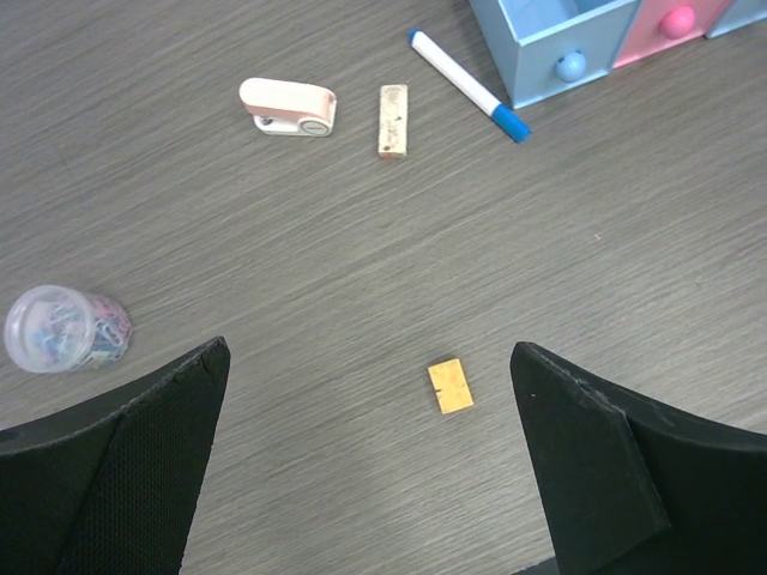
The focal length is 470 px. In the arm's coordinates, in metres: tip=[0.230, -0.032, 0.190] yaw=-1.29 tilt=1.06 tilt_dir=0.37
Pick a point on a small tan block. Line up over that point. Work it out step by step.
Small tan block: pixel (448, 380)
Where the gripper would land: (416, 362)
Error right in the picture: about 0.023 m
Error up in the picture: about -0.012 m
Picture right, in the arm's axes = (cos(yaw), sin(yaw)) = (cos(-1.29), sin(-1.29)) = (0.277, -0.961)
Picture up, in the arm's axes = (-sin(yaw), cos(yaw)) = (0.961, 0.277)
Move = error right * picture right + error up * picture up = 0.023 * (0.277, -0.961) + (-0.012) * (0.961, 0.277) = (-0.005, -0.025) m
Target = tip + move = (0.230, -0.032) + (-0.005, -0.025) = (0.225, -0.057) m
Distance to move = sqrt((-0.005)^2 + (-0.025)^2) = 0.025 m
Lined up before the move (within 0.02 m)? 0.025 >= 0.02, so no
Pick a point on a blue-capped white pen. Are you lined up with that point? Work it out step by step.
Blue-capped white pen: pixel (501, 114)
Where the gripper would land: (416, 362)
Error right in the picture: about 0.064 m
Error up in the picture: about 0.175 m
Picture right, in the arm's axes = (cos(yaw), sin(yaw)) = (cos(-1.29), sin(-1.29)) = (0.277, -0.961)
Picture up, in the arm's axes = (-sin(yaw), cos(yaw)) = (0.961, 0.277)
Move = error right * picture right + error up * picture up = 0.064 * (0.277, -0.961) + 0.175 * (0.961, 0.277) = (0.186, -0.013) m
Target = tip + move = (0.230, -0.032) + (0.186, -0.013) = (0.416, -0.045) m
Distance to move = sqrt(0.186^2 + (-0.013)^2) = 0.186 m
Lined up (within 0.02 m)? 0.186 >= 0.02, so no
